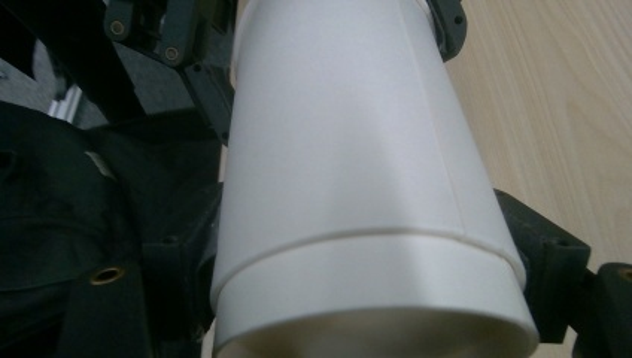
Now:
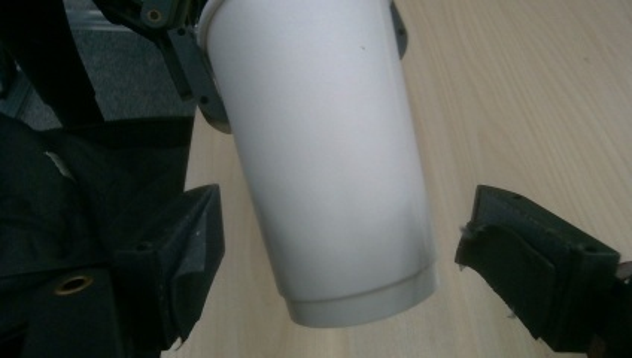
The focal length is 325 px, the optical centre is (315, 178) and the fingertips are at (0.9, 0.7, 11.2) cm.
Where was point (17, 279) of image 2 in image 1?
[60, 286]
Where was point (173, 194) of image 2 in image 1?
[197, 190]
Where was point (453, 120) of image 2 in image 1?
[532, 91]
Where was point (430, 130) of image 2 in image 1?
[502, 106]
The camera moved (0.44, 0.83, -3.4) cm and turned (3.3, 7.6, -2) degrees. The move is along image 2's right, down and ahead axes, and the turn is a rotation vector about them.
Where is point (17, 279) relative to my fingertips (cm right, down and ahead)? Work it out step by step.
In image 1: (60, 286)
Lens distortion: small
With the camera's turn undone = (60, 286) rotated by (-3.3, -7.6, 2) degrees = (-30, 312)
Parallax in x = -30 - 17 = -47 px
Pixels from centre = -30 - 315 = -345 px
Depth = (focal length * move right - pixels from centre * move ahead) / parallax = (325 * 0.44 - (-345) * (-3.4)) / (-47) = (143 - 1173) / (-47) = -1030 / (-47) = 21.9 cm
Right of the camera: about -20.3 cm
Down from the camera: about 6.9 cm
From the fingertips = (right, down, depth) - fingertips = (-20.3, 6.9, 21.9) - (0.9, 0.7, 11.2) = (-21.2, 6.2, 10.7) cm
Between the fingers? no
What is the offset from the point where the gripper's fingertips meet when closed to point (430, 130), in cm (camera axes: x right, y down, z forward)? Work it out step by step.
In image 1: (502, 106)
Lens distortion: small, but there's too little parallax to triangulate reliably
Estimated depth: about 27.5 cm
Right of the camera = (x - centre x) * depth / focal length = (430 - 315) * 27.5 / 325 = 9.7 cm
Down from the camera = (y - centre y) * depth / focal length = (130 - 178) * 27.5 / 325 = -4.1 cm
From the fingertips = (right, down, depth) - fingertips = (9.7, -4.1, 27.5) - (0.9, 0.7, 11.2) = (8.8, -4.8, 16.3) cm
Between the fingers? no
